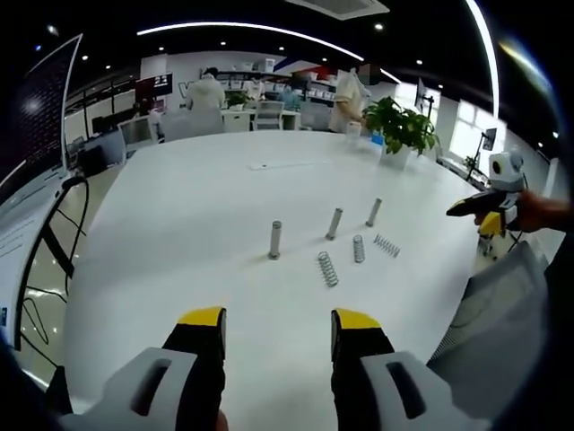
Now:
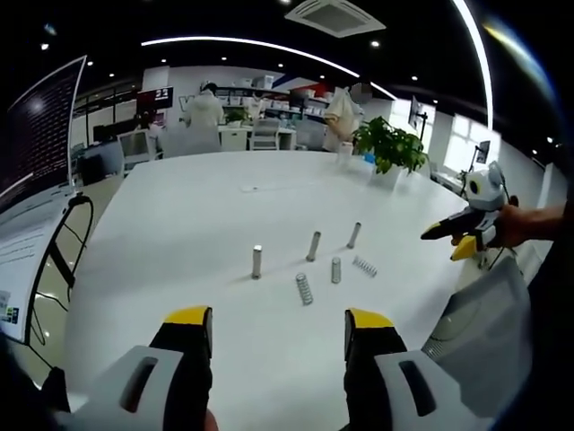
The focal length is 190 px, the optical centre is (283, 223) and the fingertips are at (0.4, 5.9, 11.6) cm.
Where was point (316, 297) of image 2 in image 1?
[340, 278]
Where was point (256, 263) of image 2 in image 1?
[274, 241]
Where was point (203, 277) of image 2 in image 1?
[215, 259]
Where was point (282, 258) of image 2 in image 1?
[301, 236]
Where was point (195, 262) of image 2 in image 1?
[205, 244]
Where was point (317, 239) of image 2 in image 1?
[338, 215]
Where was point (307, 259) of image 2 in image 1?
[326, 237]
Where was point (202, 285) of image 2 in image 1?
[214, 270]
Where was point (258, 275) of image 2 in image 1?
[277, 254]
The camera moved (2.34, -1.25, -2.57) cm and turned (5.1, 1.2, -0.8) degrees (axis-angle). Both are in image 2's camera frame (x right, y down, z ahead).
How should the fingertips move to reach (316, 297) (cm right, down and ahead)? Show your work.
Same point in image 1: (340, 278)
Lens distortion: too large to triangulate
Estimated depth ≈ 26.9 cm
Right of the camera ≈ 5.1 cm
Down from the camera ≈ 11.2 cm
From the fingertips = (right, down, depth) − fingertips = (5.1, 11.2, 26.9) − (0.4, 5.9, 11.6) = (4.7, 5.3, 15.3) cm
Between the fingers? no
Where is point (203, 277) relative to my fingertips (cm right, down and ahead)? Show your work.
Same point in image 1: (215, 259)
Lens distortion: small
Without the rotation = (215, 259) rotated by (-5.1, -1.2, 0.8) degrees = (208, 276)
Parallax in x = 208 − 203 = 5 px, too small to triangulate
Estimated depth ≈ 27.5 cm
Right of the camera ≈ -12.7 cm
Down from the camera ≈ 8.5 cm
From the fingertips = (right, down, depth) − fingertips = (-12.7, 8.5, 27.5) − (0.4, 5.9, 11.6) = (-13.1, 2.6, 15.9) cm
Between the fingers? no
